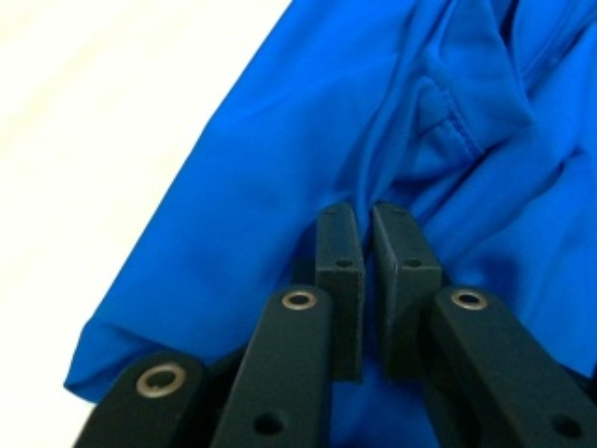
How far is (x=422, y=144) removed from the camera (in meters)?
0.113

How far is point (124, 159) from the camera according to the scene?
0.439 feet

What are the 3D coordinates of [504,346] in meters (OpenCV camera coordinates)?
(0.031, 0.019, 0.059)

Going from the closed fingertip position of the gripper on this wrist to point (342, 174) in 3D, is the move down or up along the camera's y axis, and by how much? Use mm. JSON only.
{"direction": "up", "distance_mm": 21}

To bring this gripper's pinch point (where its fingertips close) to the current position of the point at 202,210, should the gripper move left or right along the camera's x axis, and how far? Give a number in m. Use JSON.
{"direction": "left", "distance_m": 0.040}

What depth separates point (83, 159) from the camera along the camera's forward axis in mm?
135

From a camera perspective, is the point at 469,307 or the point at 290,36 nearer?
the point at 469,307

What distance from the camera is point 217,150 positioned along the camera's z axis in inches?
4.25

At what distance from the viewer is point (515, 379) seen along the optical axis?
2.06 inches

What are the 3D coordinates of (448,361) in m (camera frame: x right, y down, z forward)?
(0.025, 0.022, 0.065)

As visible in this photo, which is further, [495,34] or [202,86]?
[202,86]

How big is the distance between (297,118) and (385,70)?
3.4 cm

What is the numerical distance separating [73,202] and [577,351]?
0.148 m

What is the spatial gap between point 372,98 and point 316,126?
0.021m

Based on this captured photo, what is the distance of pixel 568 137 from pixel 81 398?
5.72 inches

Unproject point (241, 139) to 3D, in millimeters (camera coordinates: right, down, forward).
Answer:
(-15, -23, 109)

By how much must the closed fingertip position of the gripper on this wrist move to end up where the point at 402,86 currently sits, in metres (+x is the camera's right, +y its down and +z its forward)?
(0.015, -0.049, 0.008)

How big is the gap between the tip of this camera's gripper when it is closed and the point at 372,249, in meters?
0.009

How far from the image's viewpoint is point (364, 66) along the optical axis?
0.406 ft

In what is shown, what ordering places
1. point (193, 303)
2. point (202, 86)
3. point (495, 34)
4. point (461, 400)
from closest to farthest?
point (461, 400) → point (193, 303) → point (495, 34) → point (202, 86)

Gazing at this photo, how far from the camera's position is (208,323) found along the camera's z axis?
0.098m

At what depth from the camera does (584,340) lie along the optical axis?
97 millimetres

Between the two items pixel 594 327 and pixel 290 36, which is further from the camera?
pixel 290 36

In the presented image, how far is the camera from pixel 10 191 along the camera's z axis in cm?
13.3

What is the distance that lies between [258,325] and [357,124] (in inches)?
2.79

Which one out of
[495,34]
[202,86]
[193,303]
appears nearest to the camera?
[193,303]

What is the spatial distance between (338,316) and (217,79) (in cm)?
10.0
